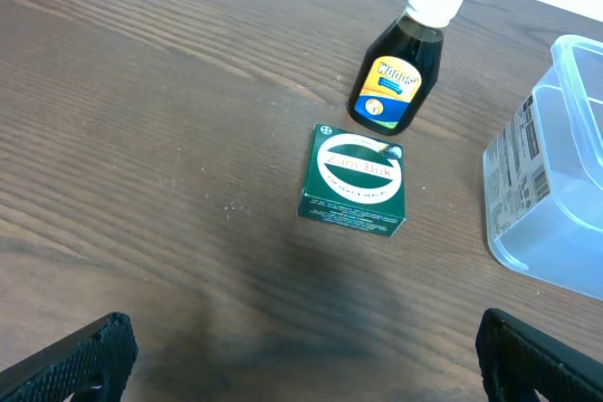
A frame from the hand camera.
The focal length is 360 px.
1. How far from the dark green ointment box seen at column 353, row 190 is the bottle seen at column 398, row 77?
Approx. 9.0 cm.
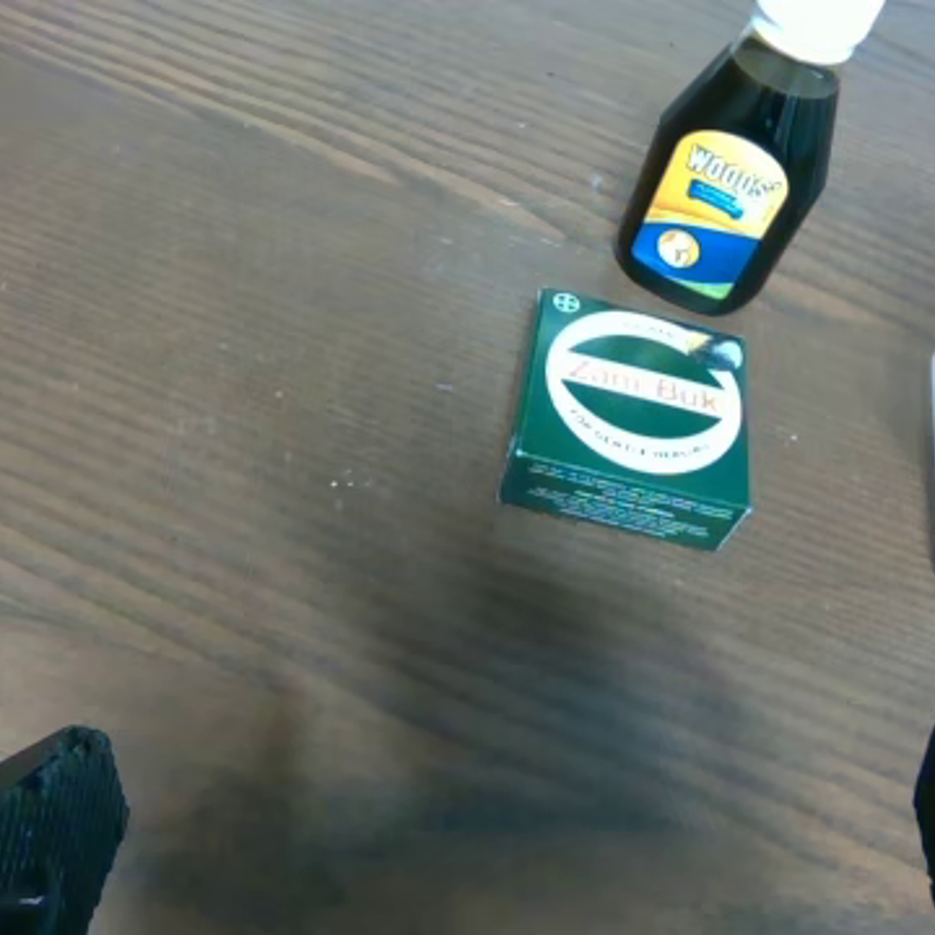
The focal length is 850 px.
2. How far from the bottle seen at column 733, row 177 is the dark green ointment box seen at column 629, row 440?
Approx. 9.0 cm.
